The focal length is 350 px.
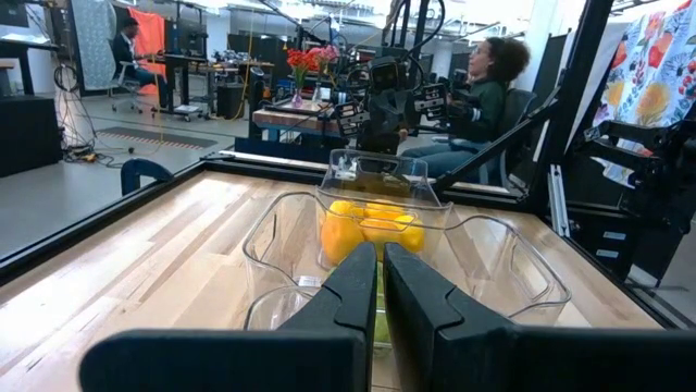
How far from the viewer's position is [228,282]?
404 mm

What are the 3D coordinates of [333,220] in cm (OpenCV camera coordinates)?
(-2.2, 2.8, 46.0)

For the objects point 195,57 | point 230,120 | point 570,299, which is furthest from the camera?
point 230,120

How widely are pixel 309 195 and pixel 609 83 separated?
332.8 cm

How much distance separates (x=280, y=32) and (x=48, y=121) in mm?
3012

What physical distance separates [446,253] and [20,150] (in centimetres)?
364.0

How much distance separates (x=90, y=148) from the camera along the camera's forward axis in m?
3.51

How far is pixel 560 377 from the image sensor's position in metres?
0.04

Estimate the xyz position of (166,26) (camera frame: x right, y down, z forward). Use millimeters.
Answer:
(-2503, -2348, 4759)

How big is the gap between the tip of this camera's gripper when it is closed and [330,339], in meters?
0.08

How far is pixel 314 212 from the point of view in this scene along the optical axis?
0.62m

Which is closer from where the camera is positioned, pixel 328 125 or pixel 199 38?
pixel 328 125

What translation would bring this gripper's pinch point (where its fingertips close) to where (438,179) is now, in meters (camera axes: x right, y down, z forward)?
(0.181, -0.062, 0.652)

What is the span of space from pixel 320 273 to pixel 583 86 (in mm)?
632

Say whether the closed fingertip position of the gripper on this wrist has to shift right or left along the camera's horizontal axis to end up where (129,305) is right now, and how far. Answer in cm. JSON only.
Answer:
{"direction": "left", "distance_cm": 23.1}

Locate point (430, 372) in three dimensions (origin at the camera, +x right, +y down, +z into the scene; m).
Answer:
(0.014, 0.031, 0.062)

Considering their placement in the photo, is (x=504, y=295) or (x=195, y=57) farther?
(x=195, y=57)

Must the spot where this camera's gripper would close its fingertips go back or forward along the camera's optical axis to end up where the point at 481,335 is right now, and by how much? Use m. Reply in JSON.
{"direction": "back", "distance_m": 0.065}

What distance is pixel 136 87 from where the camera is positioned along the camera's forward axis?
5.07 meters

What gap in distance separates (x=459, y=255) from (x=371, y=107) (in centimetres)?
26.7

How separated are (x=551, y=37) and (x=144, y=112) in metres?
5.59

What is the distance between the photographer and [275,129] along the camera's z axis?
178.3cm

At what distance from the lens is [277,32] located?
4920 mm

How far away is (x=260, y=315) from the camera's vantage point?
0.36m

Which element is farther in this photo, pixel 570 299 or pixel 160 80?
pixel 160 80

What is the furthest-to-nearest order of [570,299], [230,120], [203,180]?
[230,120] → [203,180] → [570,299]

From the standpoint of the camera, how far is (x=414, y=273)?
3.19 inches
